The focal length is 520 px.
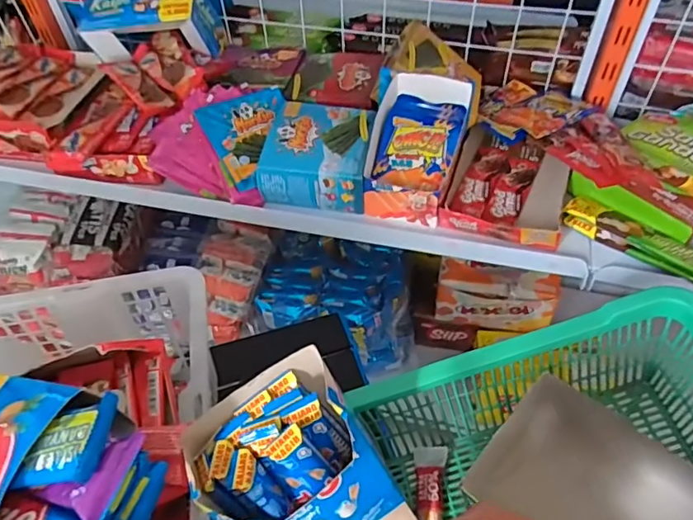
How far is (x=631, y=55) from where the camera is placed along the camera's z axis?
0.67m

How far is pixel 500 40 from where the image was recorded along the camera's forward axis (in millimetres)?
750

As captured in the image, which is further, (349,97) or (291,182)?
(349,97)

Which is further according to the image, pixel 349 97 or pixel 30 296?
pixel 349 97

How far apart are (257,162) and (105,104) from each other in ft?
0.88

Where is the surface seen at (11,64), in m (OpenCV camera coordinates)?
(-0.467, -0.273, 0.764)

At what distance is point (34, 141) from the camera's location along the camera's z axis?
2.341 ft

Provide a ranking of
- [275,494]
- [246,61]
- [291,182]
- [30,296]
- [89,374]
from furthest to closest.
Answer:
[246,61] > [291,182] > [30,296] > [89,374] > [275,494]

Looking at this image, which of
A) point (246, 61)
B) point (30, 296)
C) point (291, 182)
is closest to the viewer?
point (30, 296)

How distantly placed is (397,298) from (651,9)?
0.51 meters

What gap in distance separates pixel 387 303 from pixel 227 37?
475 mm

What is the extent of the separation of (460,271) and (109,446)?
1.929 feet

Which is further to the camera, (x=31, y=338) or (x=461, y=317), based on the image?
(x=461, y=317)

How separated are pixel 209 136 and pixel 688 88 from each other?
0.64 meters

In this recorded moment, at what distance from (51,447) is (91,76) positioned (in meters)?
0.62

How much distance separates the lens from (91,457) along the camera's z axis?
0.31 metres

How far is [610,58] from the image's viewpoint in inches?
26.25

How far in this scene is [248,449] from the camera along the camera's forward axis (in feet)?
1.21

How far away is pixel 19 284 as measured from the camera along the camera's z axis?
33.82 inches

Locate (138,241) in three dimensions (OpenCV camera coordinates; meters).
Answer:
(-0.348, -0.031, 0.902)

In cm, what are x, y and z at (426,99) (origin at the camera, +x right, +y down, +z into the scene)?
(10.1, -20.3, 65.3)

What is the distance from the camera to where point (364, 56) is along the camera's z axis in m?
0.76

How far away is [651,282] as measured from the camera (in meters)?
0.57
